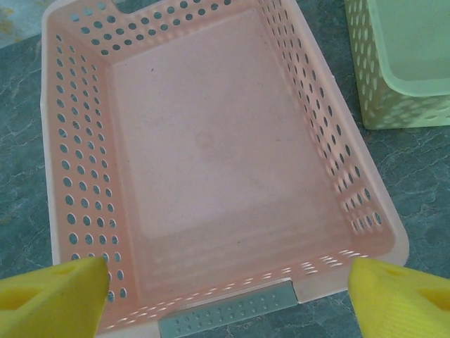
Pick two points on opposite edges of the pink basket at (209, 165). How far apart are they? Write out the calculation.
Real size ~ 21.9 cm
Edge pixels: (46, 172), (365, 147)
Apparent size = sqrt((365 - 46)**2 + (172 - 147)**2) = 320 px
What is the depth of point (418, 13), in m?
0.265
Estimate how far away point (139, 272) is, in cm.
25.0
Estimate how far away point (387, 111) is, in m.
0.203
